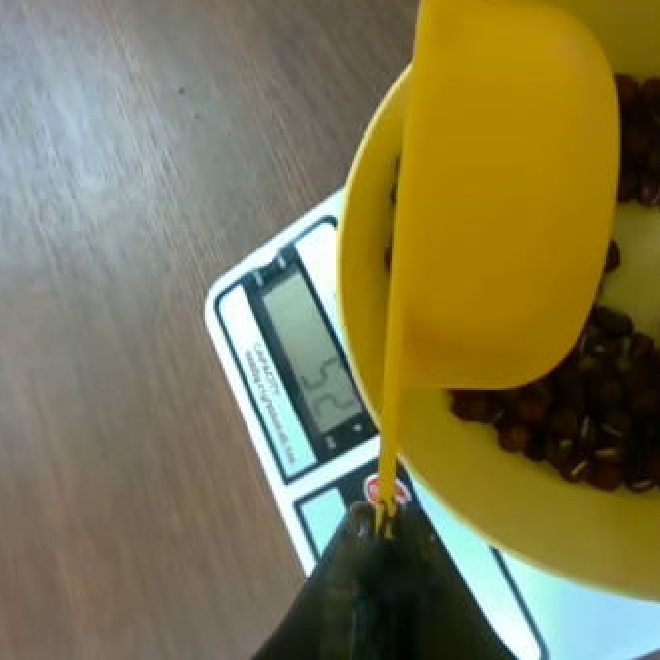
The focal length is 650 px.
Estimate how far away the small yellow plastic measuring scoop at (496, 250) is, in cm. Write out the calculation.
Real size ≈ 3.2 cm
Opposite edges: (393, 241), (603, 260)
Size in the image = √((603 − 393)² + (260 − 241)²) = 211 px
Depth = focal length × real size / size in the image = 650 × 3.2 / 211 = 9.9 cm
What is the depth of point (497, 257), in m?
0.095
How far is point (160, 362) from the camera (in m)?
0.246
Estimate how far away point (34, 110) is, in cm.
28.8
